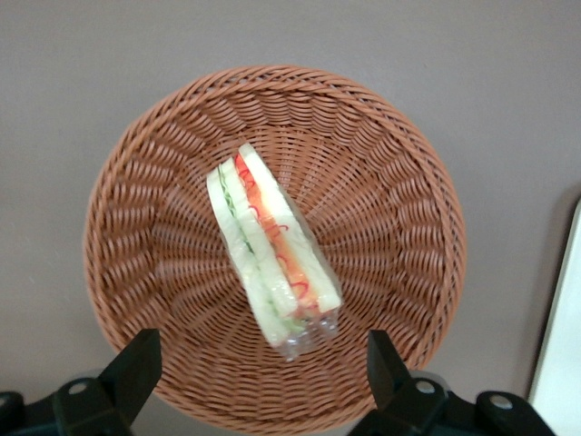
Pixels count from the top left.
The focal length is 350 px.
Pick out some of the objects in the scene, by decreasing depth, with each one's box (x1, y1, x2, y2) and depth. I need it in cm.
brown wicker basket: [84, 65, 466, 435]; 30.1 cm
wrapped sandwich: [207, 144, 342, 359]; 20.1 cm

